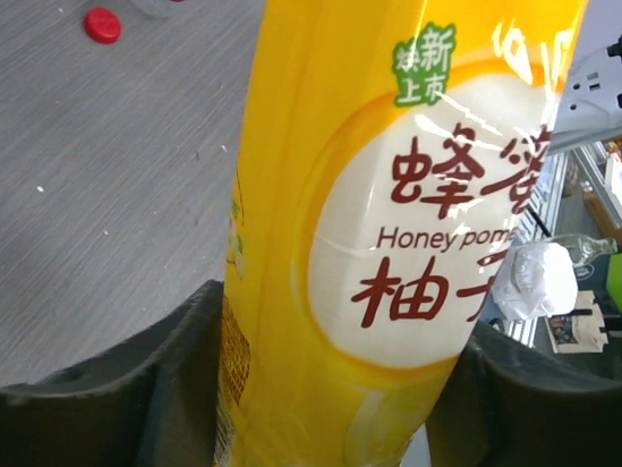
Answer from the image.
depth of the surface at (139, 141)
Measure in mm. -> 443 mm
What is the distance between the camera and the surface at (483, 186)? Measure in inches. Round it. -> 3 in
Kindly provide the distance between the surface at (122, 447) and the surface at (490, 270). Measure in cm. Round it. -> 7 cm
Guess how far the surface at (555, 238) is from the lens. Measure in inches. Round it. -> 32 in
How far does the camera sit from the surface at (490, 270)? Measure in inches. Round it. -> 3 in
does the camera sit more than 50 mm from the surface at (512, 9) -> Yes
